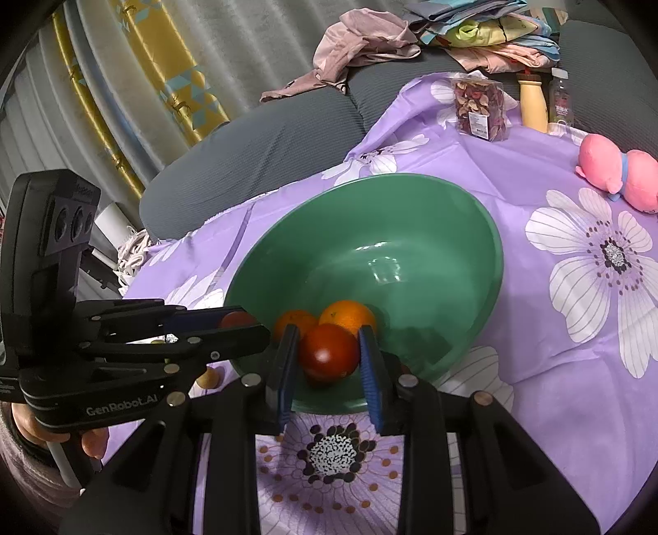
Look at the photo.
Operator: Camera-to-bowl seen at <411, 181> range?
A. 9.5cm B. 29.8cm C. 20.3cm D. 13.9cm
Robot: C
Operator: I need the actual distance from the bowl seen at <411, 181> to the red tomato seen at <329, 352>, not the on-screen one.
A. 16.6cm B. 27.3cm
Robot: A
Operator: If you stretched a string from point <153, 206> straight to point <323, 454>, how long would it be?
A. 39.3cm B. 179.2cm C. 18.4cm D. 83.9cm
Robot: D
